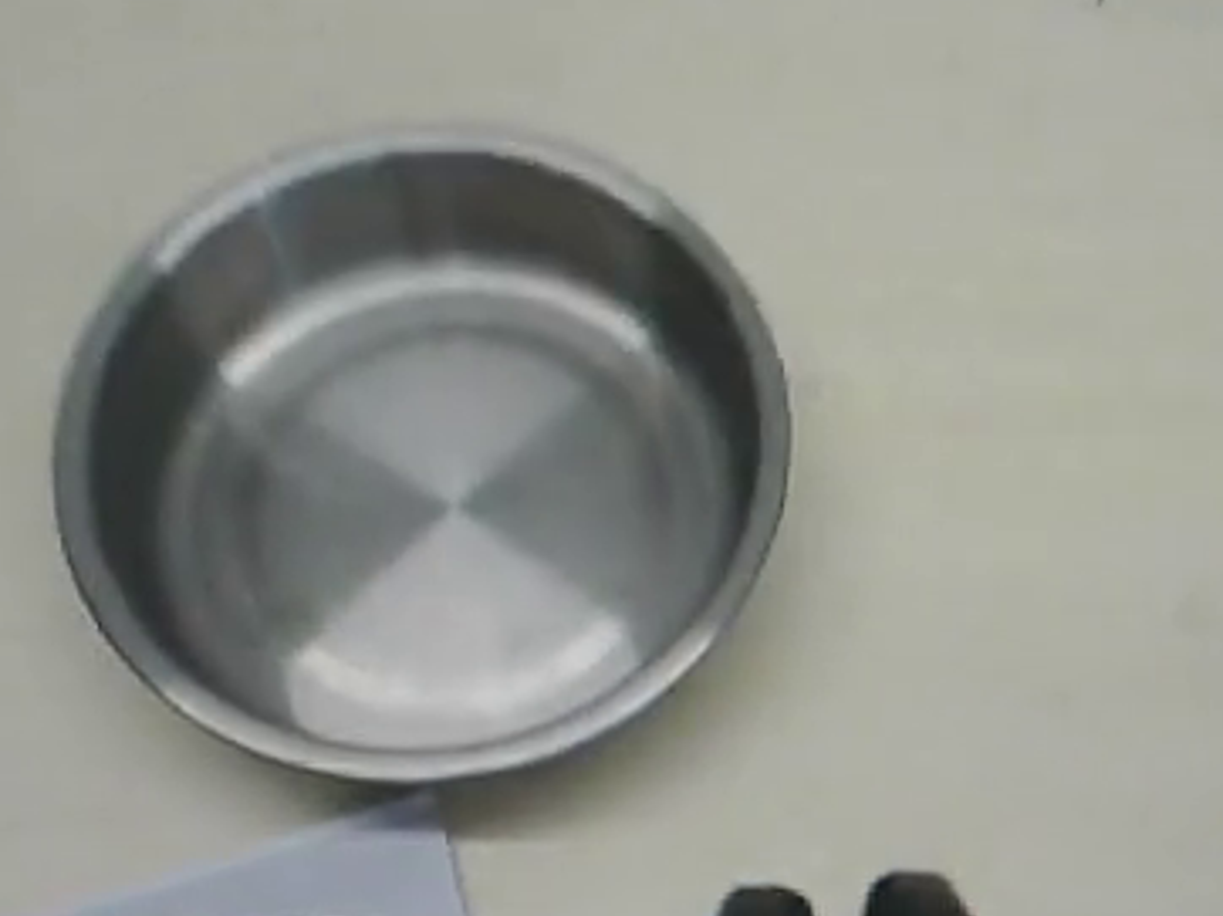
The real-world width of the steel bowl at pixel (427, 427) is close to 18 centimetres.
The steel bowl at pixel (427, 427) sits 47 centimetres from the camera.
